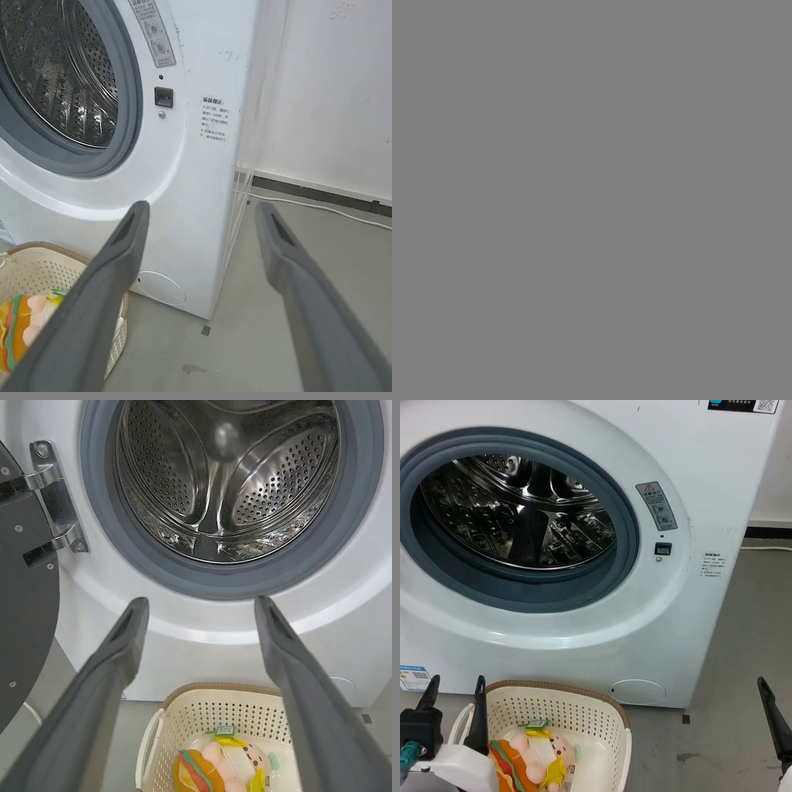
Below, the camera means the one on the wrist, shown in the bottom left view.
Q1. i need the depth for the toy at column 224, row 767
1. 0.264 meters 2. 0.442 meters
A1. 2

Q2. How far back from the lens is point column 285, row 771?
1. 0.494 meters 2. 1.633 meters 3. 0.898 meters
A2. 1

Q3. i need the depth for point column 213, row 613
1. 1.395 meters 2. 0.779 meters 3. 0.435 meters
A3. 3

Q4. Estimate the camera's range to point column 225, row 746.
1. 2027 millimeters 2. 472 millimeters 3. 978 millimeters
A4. 2

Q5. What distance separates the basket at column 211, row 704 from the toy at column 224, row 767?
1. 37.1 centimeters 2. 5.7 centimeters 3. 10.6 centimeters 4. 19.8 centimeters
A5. 3

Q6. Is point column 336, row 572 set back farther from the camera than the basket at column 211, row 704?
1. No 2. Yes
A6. 1

